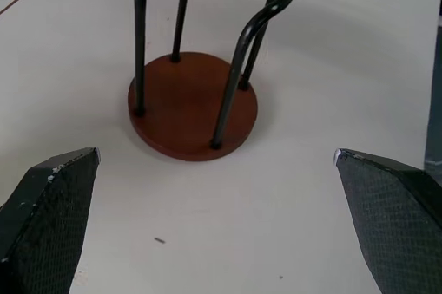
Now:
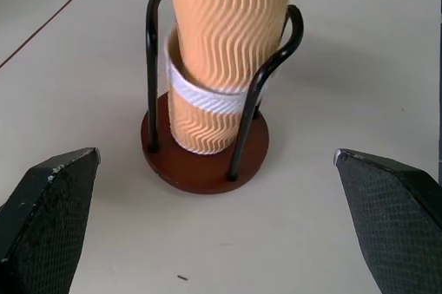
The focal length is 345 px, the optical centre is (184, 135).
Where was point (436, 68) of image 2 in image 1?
[430, 55]
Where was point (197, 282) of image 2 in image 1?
[175, 246]
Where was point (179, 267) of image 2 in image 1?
[157, 231]
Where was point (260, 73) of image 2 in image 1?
[248, 28]
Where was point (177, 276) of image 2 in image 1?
[154, 238]
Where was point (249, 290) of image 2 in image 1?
[227, 257]
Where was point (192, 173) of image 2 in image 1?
[177, 138]
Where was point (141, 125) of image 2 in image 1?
[129, 90]
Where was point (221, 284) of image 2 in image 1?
[198, 250]
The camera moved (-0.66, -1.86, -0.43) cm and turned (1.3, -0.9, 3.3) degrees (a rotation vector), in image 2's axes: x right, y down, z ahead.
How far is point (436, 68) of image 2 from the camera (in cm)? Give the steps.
In image 1: (430, 55)
Lens distortion: too large to triangulate
Depth by eye ≈ 34.0 cm
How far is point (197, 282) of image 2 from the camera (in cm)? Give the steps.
In image 1: (175, 246)
Lens distortion: small
Without the rotation = (175, 246) rotated by (-1.3, 0.9, -3.3) degrees = (187, 255)
Parallax in y = 255 − 282 = -27 px
Pixels from centre = 255 − 135 = 120 px
Depth = (focal length × move down − pixels from centre × move ahead) / parallax = (345 × (-1.86) − 120 × (-0.43)) / (-27) = (-641.7 − (-51.6)) / (-27) = -590.1 / (-27) = 21.9 cm
